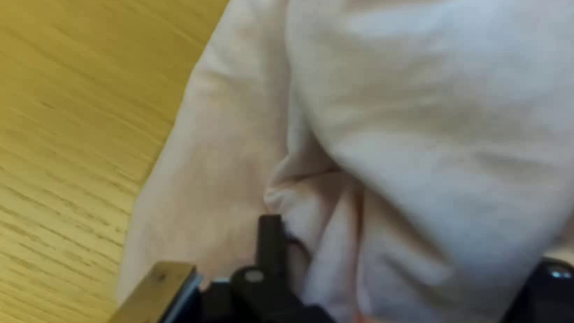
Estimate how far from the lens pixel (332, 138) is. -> 0.142 metres
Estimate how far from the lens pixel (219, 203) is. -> 0.172 metres
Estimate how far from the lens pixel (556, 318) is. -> 0.094 metres
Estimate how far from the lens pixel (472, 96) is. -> 0.124 metres
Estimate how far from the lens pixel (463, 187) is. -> 0.126 metres
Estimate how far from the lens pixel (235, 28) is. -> 0.163 metres
